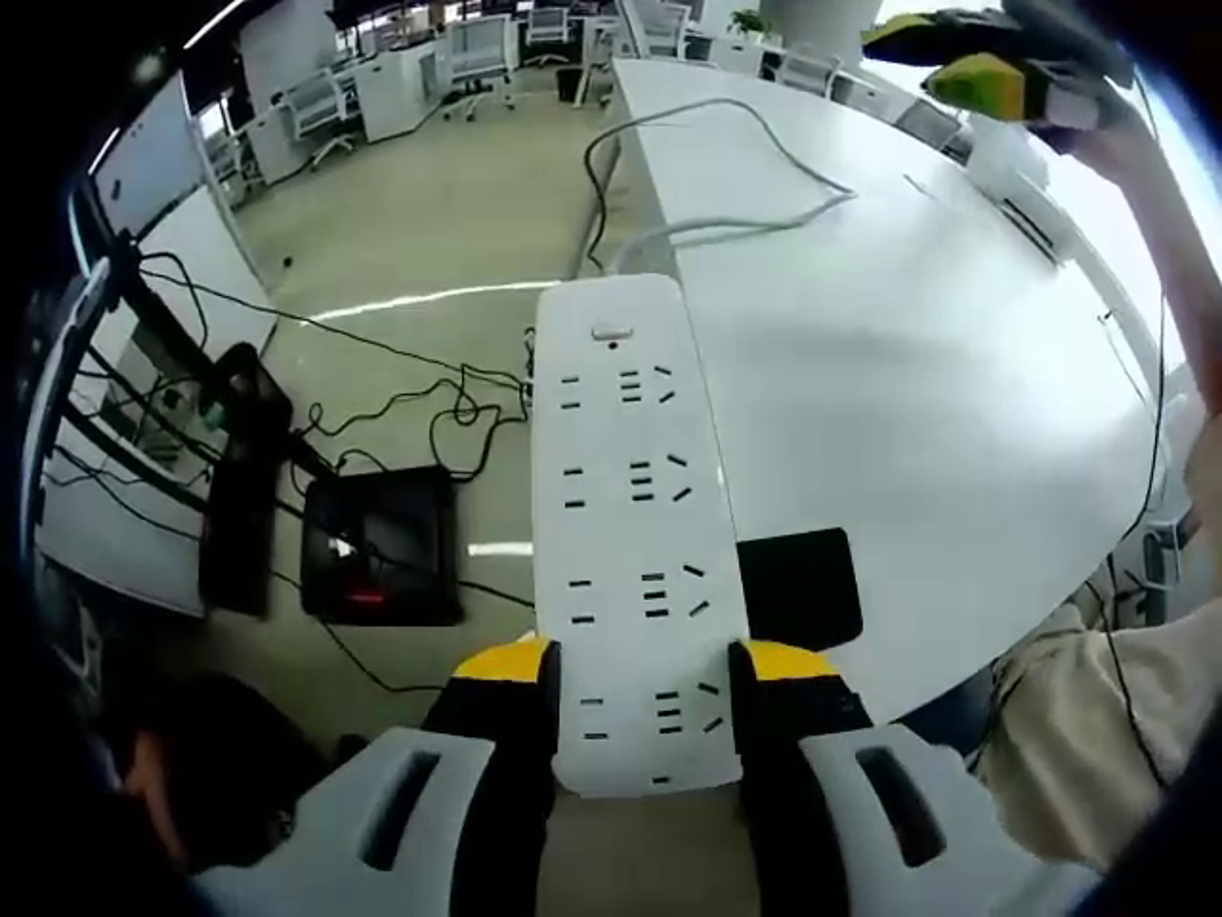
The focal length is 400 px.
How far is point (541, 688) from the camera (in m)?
0.08
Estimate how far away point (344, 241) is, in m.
1.30
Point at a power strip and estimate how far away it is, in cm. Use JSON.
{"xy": [636, 545], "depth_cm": 13.7}
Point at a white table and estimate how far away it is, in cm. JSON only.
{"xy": [917, 381], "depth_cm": 21.3}
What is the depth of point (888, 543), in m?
0.16
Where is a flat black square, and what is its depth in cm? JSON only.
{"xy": [800, 587], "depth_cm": 14.6}
